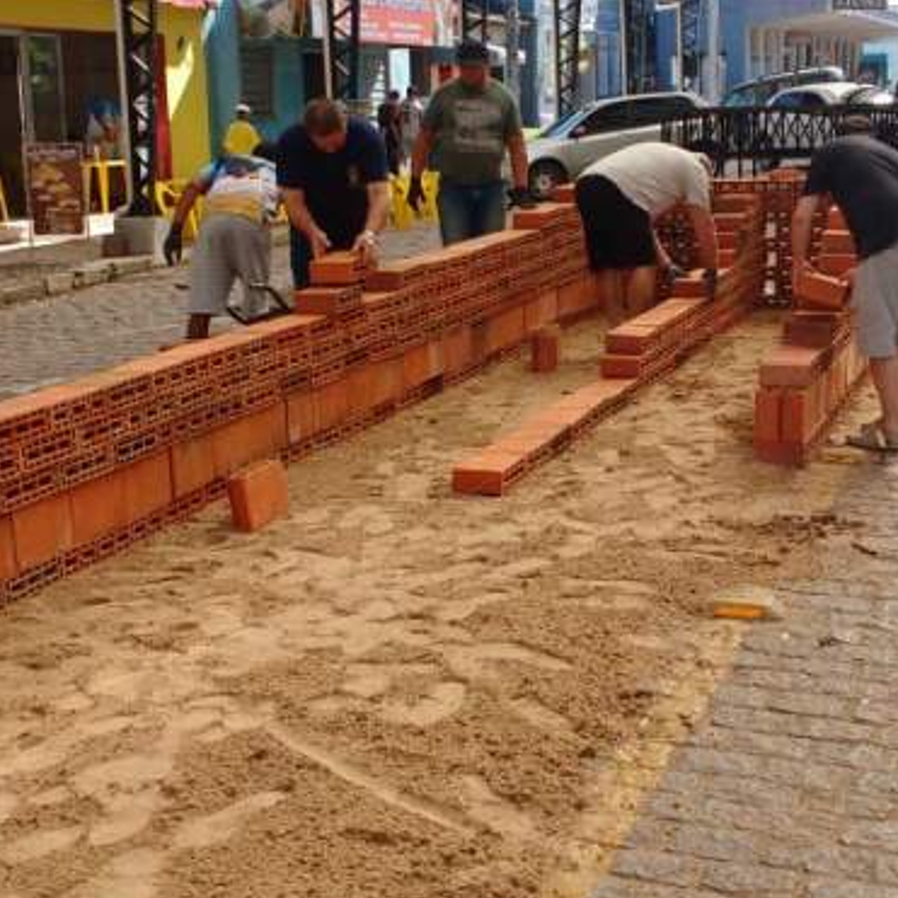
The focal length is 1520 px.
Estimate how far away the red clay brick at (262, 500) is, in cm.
595.3
